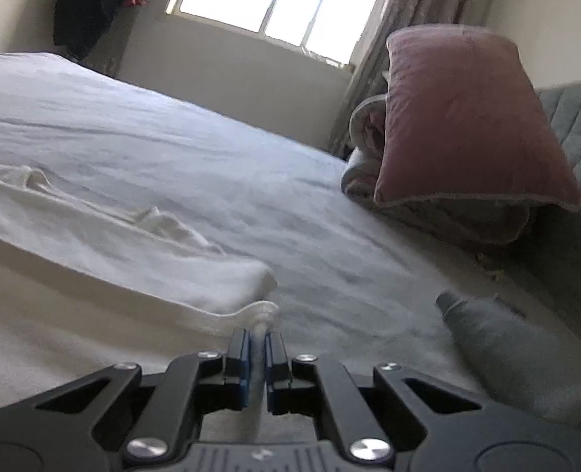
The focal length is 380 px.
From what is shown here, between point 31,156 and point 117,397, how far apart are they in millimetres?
417

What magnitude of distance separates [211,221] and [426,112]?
48.0cm

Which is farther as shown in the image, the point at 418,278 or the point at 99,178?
the point at 418,278

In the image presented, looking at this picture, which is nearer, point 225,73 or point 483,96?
point 483,96

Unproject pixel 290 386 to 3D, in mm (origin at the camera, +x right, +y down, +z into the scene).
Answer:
(0, 39, 93)

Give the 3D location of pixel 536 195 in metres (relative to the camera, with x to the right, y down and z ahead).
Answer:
(0.427, -0.072, 0.555)

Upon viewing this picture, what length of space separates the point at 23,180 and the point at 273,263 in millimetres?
255

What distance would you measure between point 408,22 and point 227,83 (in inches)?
48.12

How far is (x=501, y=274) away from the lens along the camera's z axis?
65.2cm

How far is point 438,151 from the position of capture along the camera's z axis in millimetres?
634

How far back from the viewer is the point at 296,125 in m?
2.355

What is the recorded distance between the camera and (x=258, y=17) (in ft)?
7.524

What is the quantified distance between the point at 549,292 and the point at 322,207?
0.503 metres

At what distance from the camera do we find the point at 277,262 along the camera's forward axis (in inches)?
14.41

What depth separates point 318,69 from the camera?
89.21 inches

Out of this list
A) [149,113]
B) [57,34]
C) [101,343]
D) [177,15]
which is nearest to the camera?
[101,343]

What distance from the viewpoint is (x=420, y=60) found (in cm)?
74.5

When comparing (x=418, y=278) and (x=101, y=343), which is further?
(x=418, y=278)

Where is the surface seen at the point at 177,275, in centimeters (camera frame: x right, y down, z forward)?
(-7.6, 2.6, 24.7)

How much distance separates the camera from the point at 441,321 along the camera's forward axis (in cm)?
38.1

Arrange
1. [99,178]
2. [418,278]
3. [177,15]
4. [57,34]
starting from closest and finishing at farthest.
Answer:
1. [99,178]
2. [418,278]
3. [57,34]
4. [177,15]

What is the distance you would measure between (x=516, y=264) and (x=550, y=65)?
3.485 feet

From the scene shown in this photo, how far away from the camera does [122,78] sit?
7.674ft
